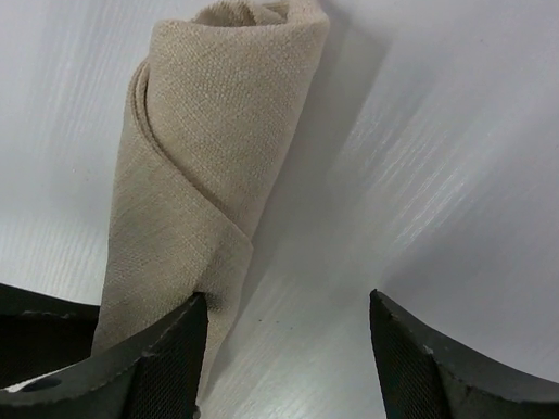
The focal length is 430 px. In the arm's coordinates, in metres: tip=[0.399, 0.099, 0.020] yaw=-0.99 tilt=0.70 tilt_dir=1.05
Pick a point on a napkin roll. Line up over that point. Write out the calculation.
Napkin roll: pixel (210, 138)
Where the gripper would land: (301, 281)
Gap right in the picture ≈ -0.016 m
Gap up in the picture ≈ 0.055 m
Picture right, in the arm's axes = (cos(yaw), sin(yaw)) = (cos(-0.99), sin(-0.99)) = (0.549, -0.836)
Picture up, in the arm's axes = (-sin(yaw), cos(yaw)) = (0.836, 0.549)
Move = gap right · picture right + gap up · picture up = -0.016 · (0.549, -0.836) + 0.055 · (0.836, 0.549) = (0.037, 0.044) m
New position = tip + move = (0.399, 0.099) + (0.037, 0.044) = (0.436, 0.143) m
Length of the move = √(0.037² + 0.044²) = 0.057 m
Lined up before the move (within 0.02 m)? 0.057 ≥ 0.02, so no
